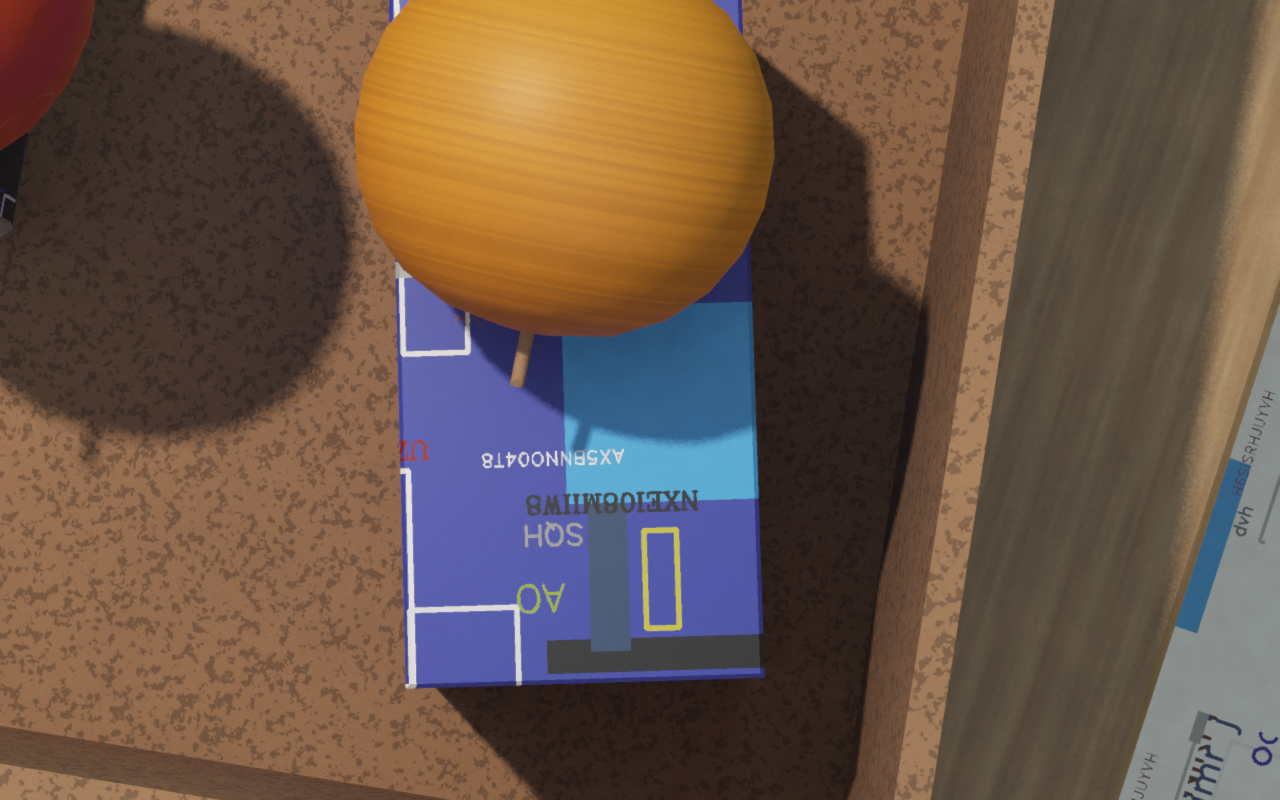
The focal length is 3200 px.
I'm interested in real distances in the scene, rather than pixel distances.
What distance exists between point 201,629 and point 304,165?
99 mm

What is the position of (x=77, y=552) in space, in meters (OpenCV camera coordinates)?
(-0.117, 0.032, 0.664)

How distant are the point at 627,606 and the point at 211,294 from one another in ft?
0.442

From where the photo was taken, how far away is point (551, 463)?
1.924 feet

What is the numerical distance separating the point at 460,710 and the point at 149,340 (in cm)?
10.1

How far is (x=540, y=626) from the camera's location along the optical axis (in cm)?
58.4

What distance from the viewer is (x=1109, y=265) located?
0.672 meters

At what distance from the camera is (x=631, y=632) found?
584 millimetres

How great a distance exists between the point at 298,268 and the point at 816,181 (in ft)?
0.360

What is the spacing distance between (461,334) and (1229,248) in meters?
0.179

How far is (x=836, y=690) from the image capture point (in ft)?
2.171

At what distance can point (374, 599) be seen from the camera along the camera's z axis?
2.175ft

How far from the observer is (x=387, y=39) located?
0.542 m

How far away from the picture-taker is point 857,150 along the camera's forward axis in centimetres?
67.1

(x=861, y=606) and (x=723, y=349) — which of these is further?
(x=861, y=606)

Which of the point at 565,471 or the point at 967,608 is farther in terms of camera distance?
the point at 967,608

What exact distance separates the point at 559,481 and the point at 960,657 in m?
0.120

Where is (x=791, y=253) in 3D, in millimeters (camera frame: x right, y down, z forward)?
(32, -31, 669)

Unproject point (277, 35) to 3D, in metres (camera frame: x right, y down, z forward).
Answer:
(-0.076, -0.077, 0.672)

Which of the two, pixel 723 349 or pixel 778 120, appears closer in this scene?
pixel 723 349

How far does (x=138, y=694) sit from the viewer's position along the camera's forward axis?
66.1 cm
